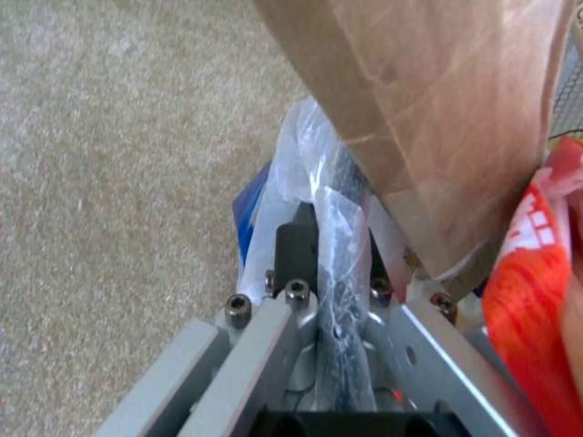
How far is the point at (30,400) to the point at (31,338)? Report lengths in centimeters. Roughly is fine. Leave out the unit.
4
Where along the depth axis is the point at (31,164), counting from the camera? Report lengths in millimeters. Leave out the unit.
296
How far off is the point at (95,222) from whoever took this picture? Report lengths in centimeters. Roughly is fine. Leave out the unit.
30
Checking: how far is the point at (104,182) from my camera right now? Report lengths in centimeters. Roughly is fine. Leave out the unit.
32
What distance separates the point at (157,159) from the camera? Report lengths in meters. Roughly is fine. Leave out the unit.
0.34
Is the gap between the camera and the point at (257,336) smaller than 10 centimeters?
Yep
